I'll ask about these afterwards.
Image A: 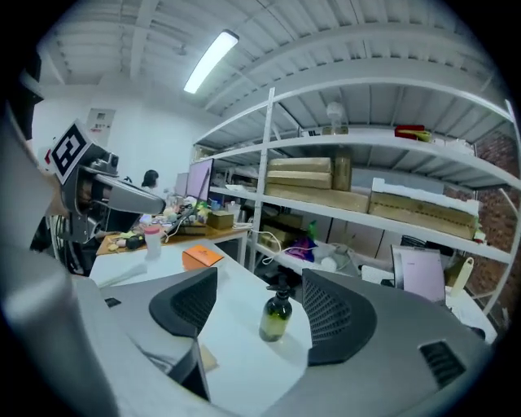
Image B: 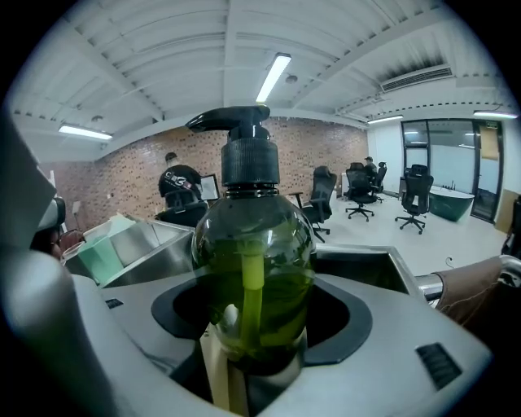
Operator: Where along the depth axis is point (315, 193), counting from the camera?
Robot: 215.1 cm
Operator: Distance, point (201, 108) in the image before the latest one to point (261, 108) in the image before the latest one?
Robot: 253.5 cm
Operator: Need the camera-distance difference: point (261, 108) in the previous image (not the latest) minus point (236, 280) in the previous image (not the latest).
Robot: 63.1 cm
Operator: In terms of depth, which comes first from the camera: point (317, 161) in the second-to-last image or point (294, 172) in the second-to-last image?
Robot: point (317, 161) in the second-to-last image
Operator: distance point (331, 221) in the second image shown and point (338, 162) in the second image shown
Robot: 274.4 cm
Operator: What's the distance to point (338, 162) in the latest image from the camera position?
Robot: 402.2 cm
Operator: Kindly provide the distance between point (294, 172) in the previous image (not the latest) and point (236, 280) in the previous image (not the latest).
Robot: 86.1 cm
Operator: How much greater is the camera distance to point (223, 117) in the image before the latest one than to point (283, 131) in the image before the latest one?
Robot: 125.5 cm
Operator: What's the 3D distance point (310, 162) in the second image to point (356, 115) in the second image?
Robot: 290.4 cm
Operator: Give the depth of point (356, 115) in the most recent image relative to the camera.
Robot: 322.7 cm
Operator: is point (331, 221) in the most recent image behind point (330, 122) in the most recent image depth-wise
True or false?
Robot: false
